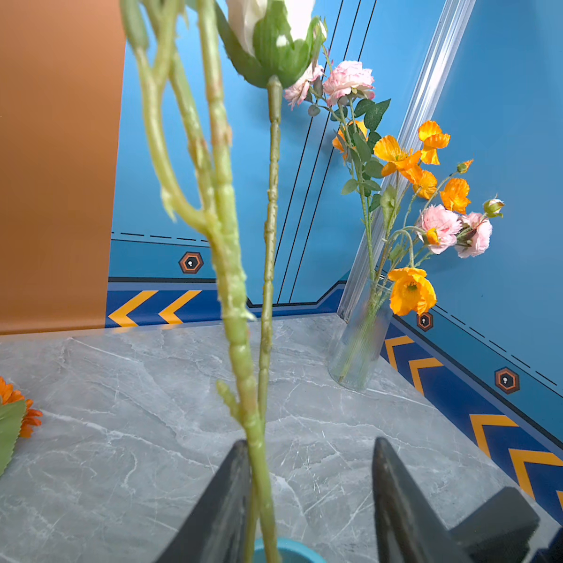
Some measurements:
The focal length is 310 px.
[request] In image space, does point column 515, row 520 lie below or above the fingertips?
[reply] Point column 515, row 520 appears below the fingertips in the photo.
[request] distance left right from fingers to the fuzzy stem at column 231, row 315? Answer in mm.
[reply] I'd say 20 millimeters left.
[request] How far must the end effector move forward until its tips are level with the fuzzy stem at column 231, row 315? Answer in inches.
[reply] 0.3 inches in the pointing direction.
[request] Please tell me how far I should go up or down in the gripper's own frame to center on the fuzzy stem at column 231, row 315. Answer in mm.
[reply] Move 42 millimeters up.
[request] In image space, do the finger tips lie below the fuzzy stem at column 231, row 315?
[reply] Yes.
